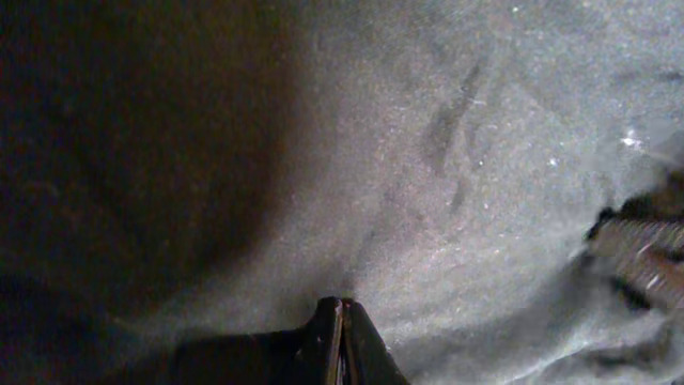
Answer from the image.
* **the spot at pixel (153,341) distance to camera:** 8.9 cm
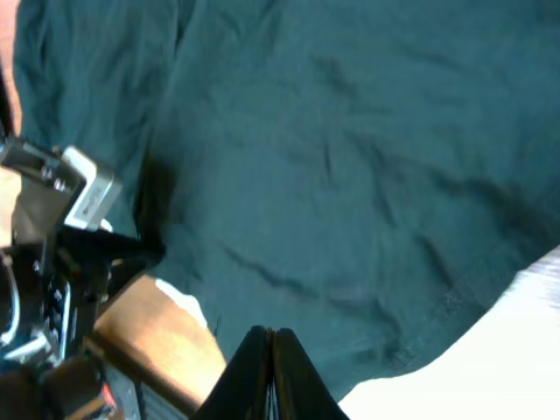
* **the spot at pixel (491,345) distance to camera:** 20.3 cm
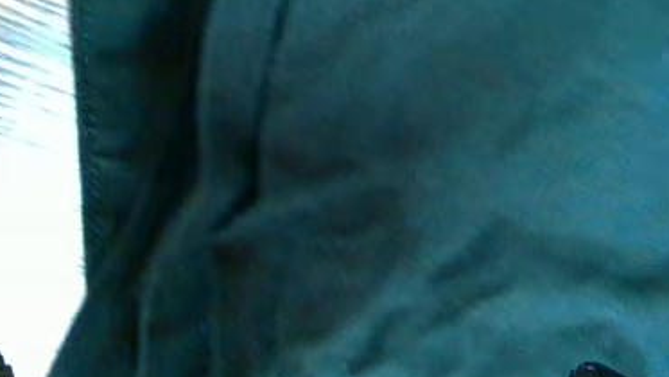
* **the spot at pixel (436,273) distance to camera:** 18.5 cm
